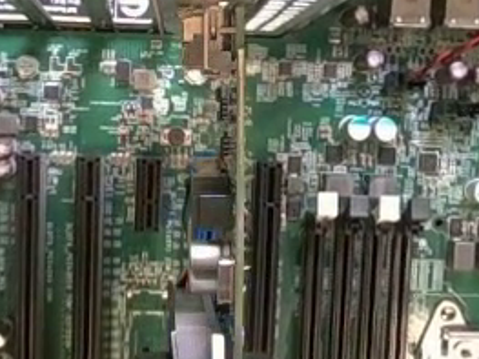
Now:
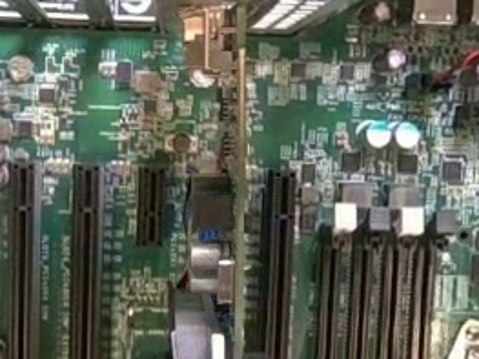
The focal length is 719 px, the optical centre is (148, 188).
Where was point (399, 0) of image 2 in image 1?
[378, 5]
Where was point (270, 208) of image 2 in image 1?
[258, 197]
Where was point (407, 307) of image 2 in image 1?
[385, 289]
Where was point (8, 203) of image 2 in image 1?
[15, 192]
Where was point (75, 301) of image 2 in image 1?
[78, 284]
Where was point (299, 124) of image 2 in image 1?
[286, 119]
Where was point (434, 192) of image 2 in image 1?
[411, 182]
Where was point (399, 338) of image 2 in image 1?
[379, 317]
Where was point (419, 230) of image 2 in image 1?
[396, 217]
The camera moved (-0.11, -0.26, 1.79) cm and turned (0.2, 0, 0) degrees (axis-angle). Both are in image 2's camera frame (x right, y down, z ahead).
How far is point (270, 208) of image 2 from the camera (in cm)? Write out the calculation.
Match in image 1: (258, 197)
Lens distortion: small
Corrected for the turn = (258, 197) rotated by (-0.2, 0, 0) degrees = (258, 200)
Shift in x = 258 − 270 = -12 px
Pixels from centre = 258 − 148 = 110 px
Depth = (focal length × move right − pixels from centre × move ahead) ÷ shift = (719 × (-0.11) − 110 × 1.79) ÷ (-12) = (-79.09 − 196.9) ÷ (-12) = -275.99 ÷ (-12) = 23.0 cm
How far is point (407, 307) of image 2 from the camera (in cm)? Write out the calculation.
Match in image 1: (385, 289)
Lens distortion: small
Corrected for the turn = (385, 289) rotated by (-0.2, 0, 0) degrees = (385, 292)
Shift in x = 385 − 407 = -22 px
Pixels from centre = 385 − 148 = 237 px
Depth = (focal length × move right − pixels from centre × move ahead) ÷ shift = (719 × (-0.11) − 237 × 1.79) ÷ (-22) = (-79.09 − 424.23) ÷ (-22) = -503.32 ÷ (-22) = 22.9 cm
